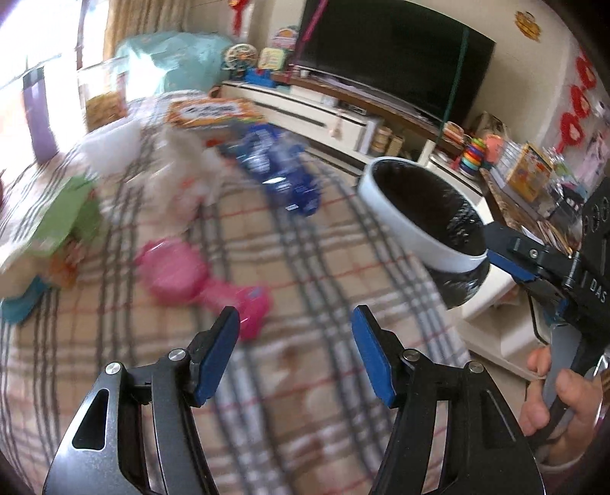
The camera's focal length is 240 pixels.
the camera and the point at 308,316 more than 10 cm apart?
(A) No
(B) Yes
(B)
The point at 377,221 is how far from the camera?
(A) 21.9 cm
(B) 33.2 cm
(A)
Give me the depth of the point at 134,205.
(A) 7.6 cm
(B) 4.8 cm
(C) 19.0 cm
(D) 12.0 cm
(C)
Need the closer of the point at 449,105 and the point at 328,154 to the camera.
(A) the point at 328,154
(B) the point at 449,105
(B)
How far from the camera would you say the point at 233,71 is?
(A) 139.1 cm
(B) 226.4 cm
(A)
